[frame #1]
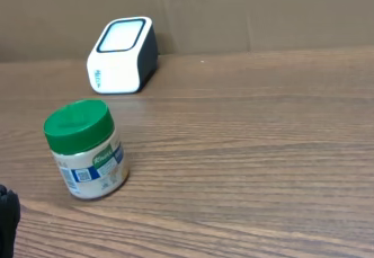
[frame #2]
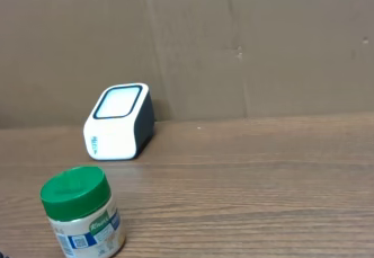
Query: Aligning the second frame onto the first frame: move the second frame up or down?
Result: Up.
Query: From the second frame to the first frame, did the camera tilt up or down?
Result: Down.
